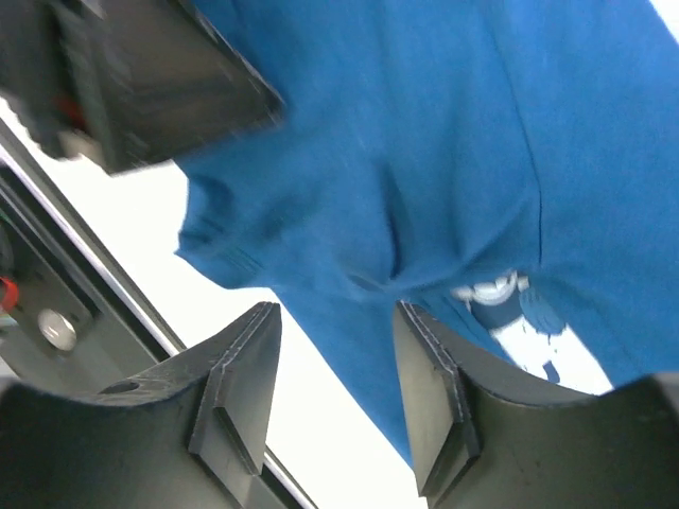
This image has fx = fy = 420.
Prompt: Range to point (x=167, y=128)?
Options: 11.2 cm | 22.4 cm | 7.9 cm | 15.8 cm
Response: 15.8 cm

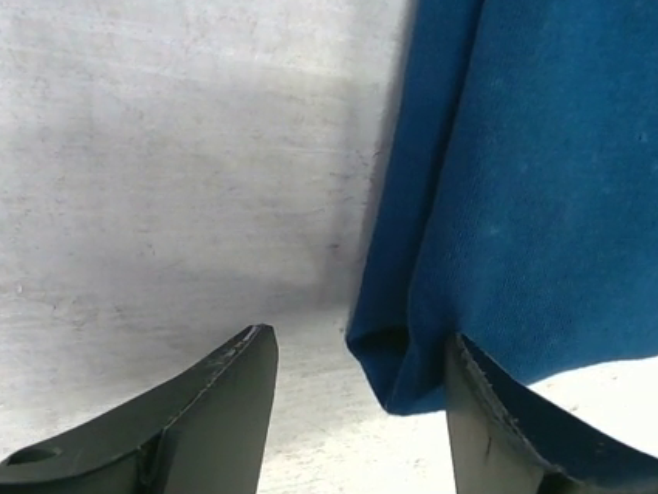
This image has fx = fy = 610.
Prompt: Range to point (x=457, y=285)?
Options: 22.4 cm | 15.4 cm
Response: 15.4 cm

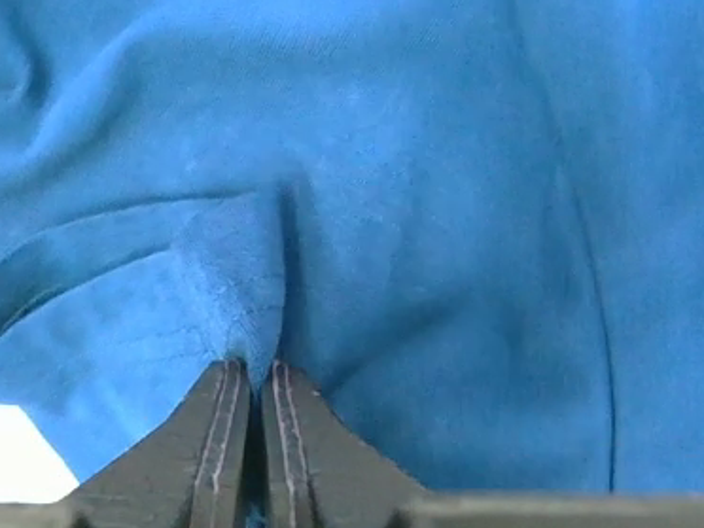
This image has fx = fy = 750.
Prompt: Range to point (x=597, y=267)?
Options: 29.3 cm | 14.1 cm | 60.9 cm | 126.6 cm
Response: 14.1 cm

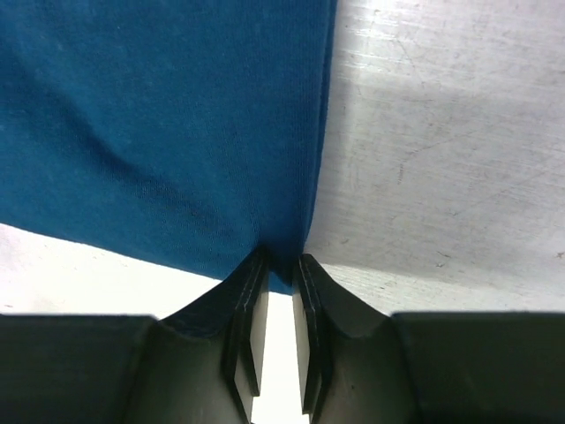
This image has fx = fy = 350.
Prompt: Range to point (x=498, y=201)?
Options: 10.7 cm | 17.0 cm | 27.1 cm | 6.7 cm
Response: 10.7 cm

